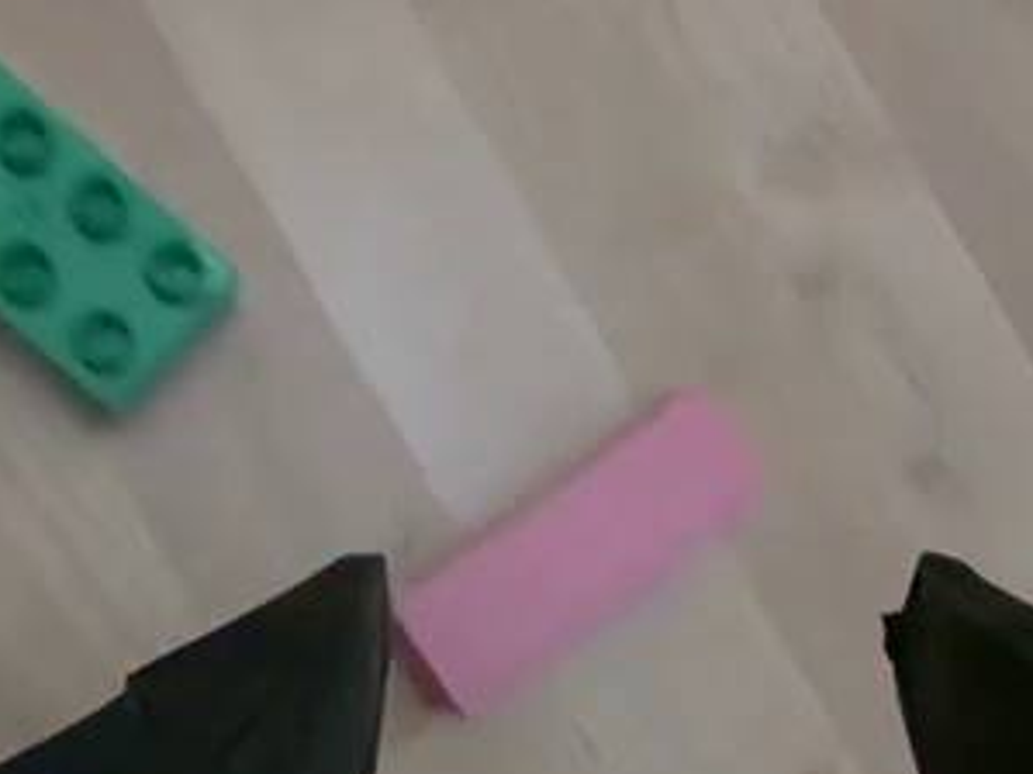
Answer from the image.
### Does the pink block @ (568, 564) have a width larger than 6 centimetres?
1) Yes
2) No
2

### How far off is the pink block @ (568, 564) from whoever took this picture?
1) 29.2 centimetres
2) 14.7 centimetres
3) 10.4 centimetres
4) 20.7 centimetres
4

